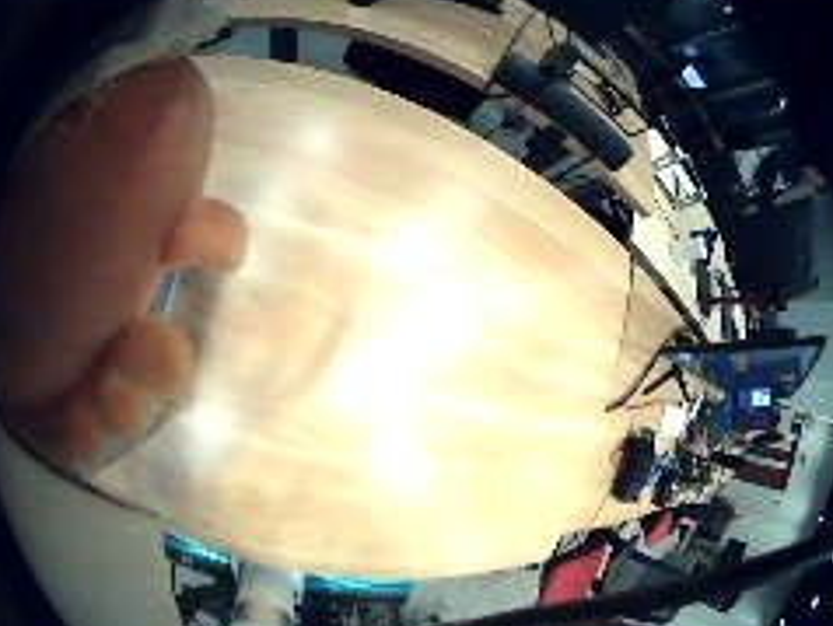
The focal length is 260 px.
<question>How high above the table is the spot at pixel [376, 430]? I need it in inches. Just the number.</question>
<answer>0.0</answer>
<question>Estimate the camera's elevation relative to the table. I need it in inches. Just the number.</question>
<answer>13.1</answer>
